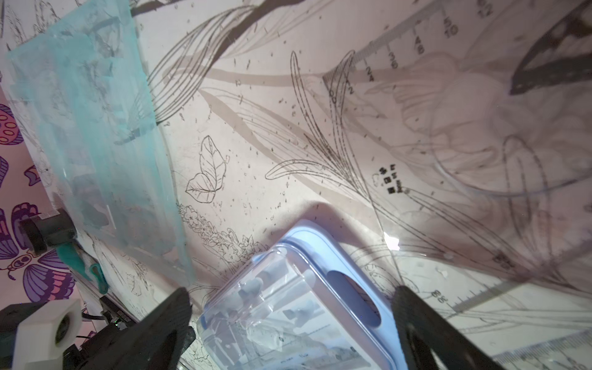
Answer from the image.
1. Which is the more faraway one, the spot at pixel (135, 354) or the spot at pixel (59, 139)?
My answer is the spot at pixel (59, 139).
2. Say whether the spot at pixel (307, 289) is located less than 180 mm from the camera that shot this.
yes
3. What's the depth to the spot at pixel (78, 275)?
I'd say 546 mm.
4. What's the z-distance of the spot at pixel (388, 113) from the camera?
Roughly 97 mm.
